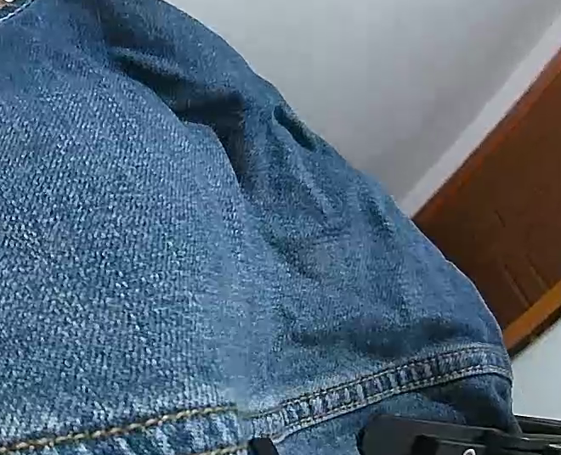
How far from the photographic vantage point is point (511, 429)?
188 millimetres

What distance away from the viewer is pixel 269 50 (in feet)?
5.460

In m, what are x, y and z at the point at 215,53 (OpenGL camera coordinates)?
(-0.019, 0.059, -0.171)

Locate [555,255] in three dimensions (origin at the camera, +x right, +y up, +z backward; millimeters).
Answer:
(1118, -56, -1890)

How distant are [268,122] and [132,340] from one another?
115 mm

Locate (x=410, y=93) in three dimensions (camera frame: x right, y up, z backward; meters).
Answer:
(0.554, 0.550, -2.059)

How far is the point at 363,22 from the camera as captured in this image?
1.729 m

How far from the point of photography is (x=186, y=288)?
105mm

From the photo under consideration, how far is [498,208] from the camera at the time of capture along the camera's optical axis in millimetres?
2157

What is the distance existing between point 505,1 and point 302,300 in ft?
7.282

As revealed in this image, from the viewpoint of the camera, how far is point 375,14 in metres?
1.722

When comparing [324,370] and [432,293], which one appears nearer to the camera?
[324,370]

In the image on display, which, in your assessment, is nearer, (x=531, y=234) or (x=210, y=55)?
(x=210, y=55)

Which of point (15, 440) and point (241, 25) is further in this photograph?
point (241, 25)

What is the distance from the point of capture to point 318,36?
170.4 cm

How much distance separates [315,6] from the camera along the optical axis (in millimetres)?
1612

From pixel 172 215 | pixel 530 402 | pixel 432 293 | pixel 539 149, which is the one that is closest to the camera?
pixel 172 215

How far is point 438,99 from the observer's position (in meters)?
2.144

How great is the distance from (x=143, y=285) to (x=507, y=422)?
0.534ft

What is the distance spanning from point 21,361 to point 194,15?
155.1 centimetres

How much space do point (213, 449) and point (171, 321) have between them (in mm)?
26

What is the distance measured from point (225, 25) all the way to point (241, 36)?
6.9 centimetres

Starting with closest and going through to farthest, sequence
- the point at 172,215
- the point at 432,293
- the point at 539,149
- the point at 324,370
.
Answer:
1. the point at 172,215
2. the point at 324,370
3. the point at 432,293
4. the point at 539,149
